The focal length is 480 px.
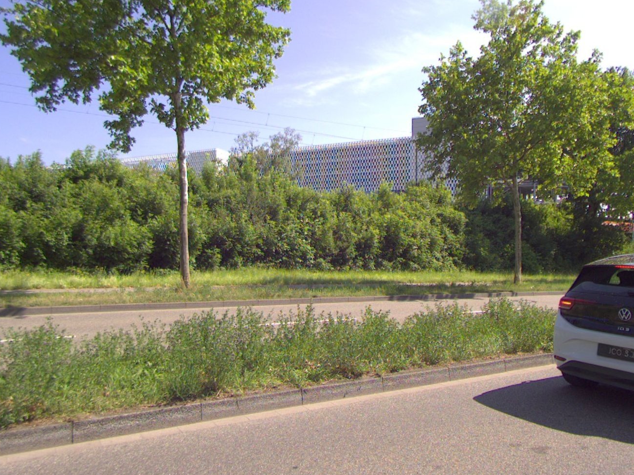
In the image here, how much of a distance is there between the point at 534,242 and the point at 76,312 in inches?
1554

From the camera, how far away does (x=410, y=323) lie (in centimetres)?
658

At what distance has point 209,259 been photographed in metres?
24.8

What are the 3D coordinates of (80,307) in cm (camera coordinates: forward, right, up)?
(1071, -535, -153)

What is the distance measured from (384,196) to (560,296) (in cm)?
3026

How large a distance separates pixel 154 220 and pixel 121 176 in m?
6.99

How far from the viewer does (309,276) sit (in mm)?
22215

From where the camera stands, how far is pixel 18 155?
79.4 feet

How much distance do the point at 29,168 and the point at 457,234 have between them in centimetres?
2844

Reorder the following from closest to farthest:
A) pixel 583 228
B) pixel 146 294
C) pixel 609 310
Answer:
pixel 609 310 → pixel 146 294 → pixel 583 228

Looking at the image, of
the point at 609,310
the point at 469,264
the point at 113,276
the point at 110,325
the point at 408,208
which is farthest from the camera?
the point at 469,264

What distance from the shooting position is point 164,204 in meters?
26.3

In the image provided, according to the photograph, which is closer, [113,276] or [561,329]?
[561,329]

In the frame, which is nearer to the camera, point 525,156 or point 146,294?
point 146,294

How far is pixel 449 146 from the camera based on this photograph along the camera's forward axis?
21.1 m

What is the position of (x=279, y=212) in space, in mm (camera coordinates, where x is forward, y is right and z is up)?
(32445, -2550, 1632)

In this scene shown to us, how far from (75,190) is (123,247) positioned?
233 inches

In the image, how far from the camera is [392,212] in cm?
3235

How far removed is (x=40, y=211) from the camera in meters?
23.3

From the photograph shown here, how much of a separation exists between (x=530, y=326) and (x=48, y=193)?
24.4 meters

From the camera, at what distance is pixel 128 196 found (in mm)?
27983

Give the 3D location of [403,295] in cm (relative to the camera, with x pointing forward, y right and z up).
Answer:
(1577, 283, -185)

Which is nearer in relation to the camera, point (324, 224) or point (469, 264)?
point (324, 224)
